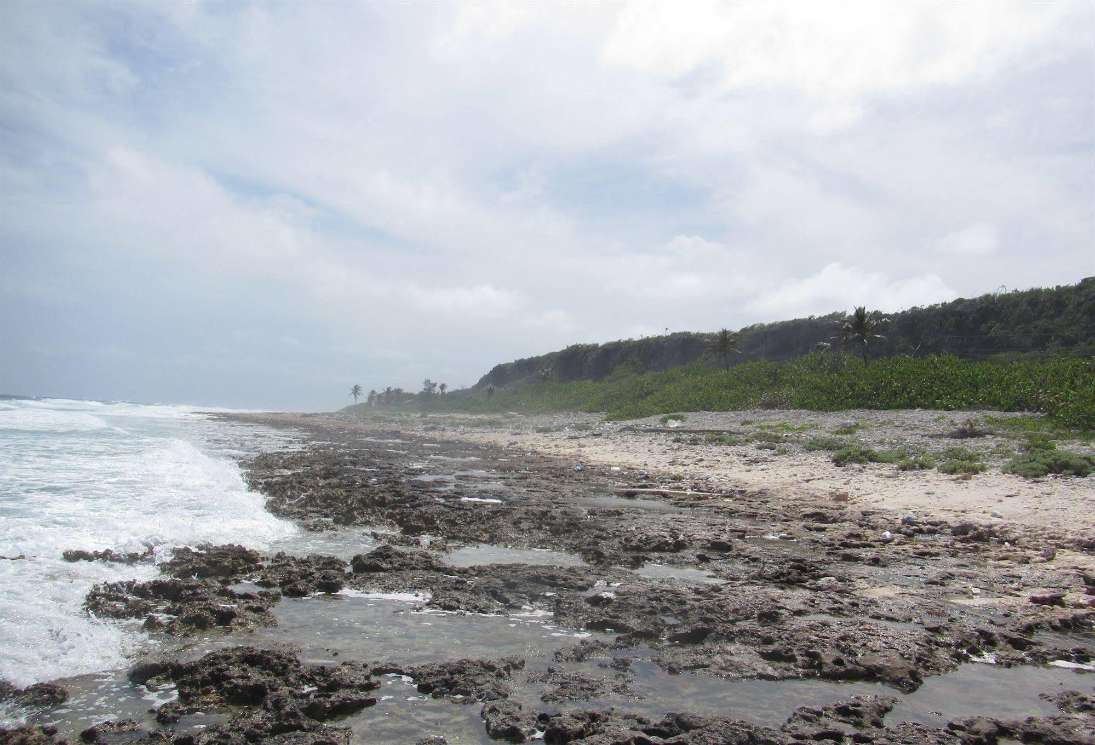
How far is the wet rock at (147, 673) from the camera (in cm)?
453.1
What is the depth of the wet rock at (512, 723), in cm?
395.3
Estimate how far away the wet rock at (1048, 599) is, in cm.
630.9
